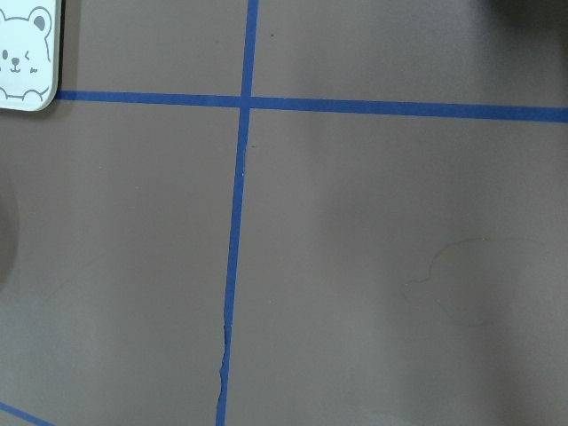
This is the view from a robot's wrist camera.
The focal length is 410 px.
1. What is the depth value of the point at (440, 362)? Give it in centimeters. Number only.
32.8
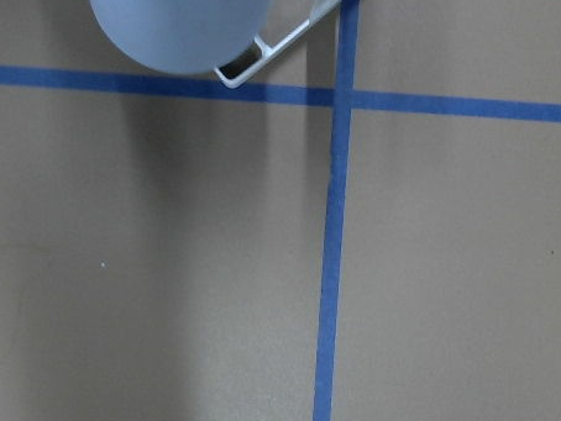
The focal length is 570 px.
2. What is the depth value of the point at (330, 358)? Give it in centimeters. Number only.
32.3
